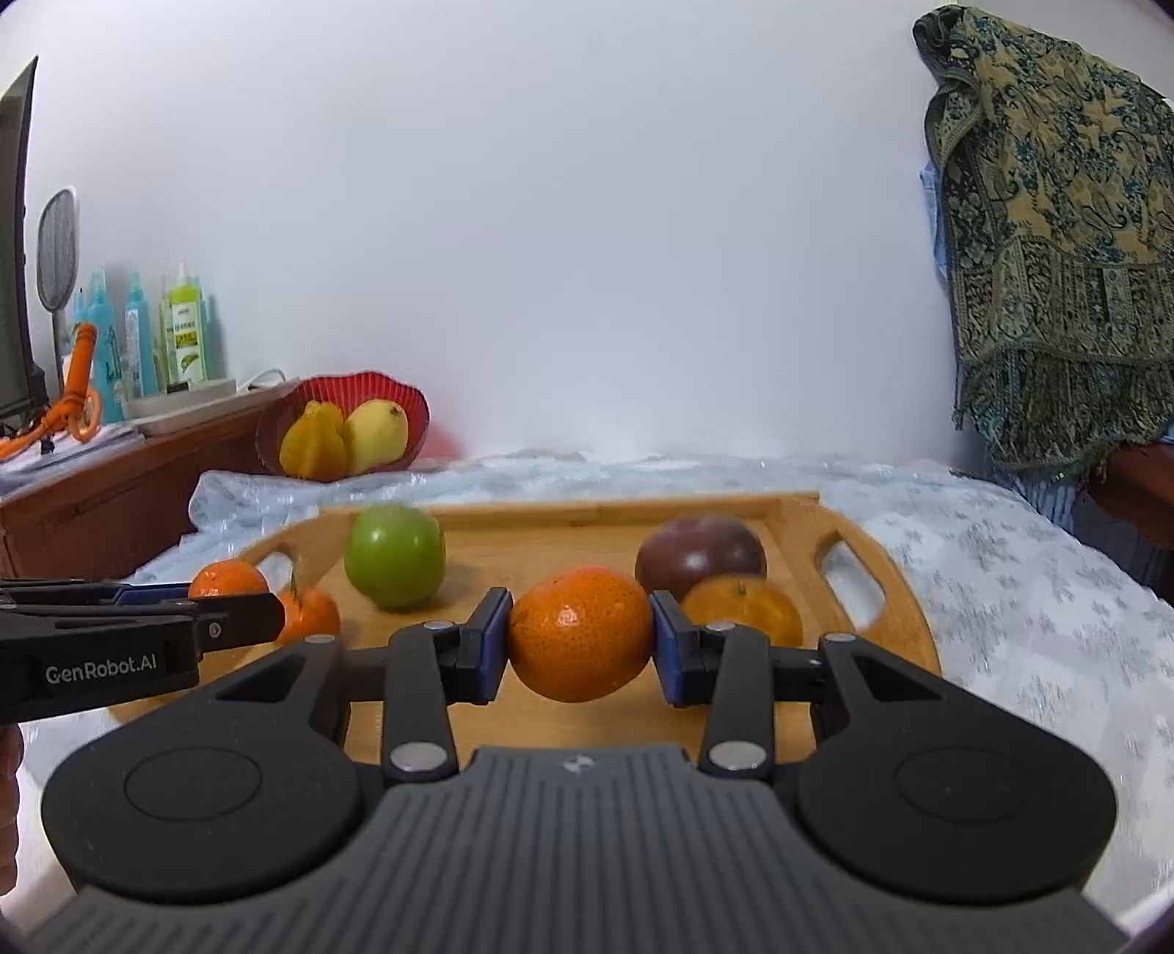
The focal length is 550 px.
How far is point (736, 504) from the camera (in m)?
0.376
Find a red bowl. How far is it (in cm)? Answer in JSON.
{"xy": [348, 392], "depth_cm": 68.6}
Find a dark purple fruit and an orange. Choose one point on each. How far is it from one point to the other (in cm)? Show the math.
Dark purple fruit: at (690, 551), depth ≈ 25.1 cm
Orange: at (580, 630), depth ≈ 11.6 cm
Difference across the image ≈ 5.1 cm
Depth difference = 25.1 − 11.6 = 13.5 cm
Total distance = √(difference across the image² + depth difference²) = √(5.1² + 13.5²) = 14.4 cm
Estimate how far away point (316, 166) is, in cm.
67.1
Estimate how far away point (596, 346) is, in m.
0.699
